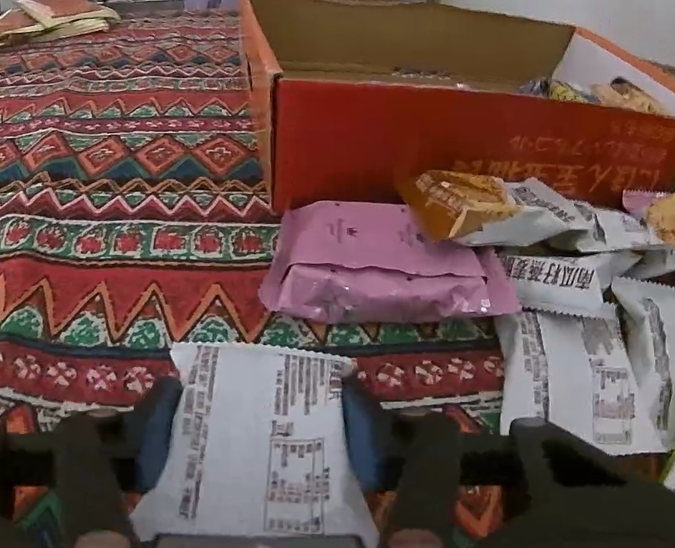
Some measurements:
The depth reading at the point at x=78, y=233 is nine inches.
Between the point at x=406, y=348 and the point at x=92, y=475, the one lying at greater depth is the point at x=406, y=348.
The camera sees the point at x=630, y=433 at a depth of six inches.
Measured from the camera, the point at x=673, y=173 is eleven inches away.
